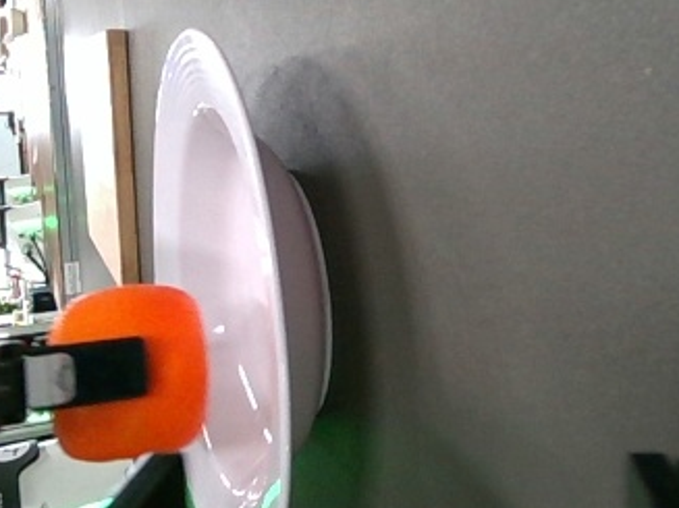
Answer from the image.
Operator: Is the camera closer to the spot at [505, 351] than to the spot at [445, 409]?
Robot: yes
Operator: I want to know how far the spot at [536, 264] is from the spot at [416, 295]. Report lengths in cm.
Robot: The distance separating the spot at [536, 264] and the spot at [416, 295] is roughly 6.1 centimeters.
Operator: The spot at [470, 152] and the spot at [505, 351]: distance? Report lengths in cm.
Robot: Going straight from the spot at [470, 152] to the spot at [505, 351] covers 4.9 centimeters.
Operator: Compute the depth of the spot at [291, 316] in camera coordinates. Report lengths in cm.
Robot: The spot at [291, 316] has a depth from the camera of 24.2 centimeters.
